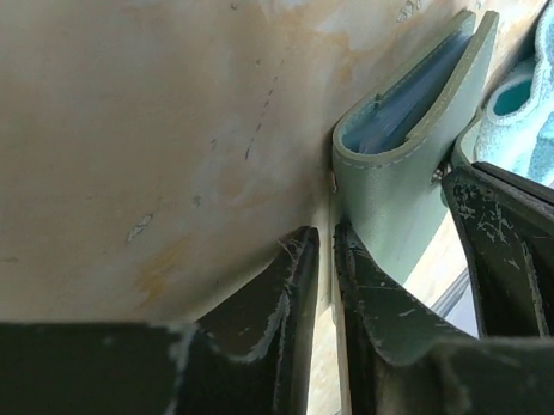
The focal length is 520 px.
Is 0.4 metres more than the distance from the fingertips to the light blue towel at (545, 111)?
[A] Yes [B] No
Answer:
[A]
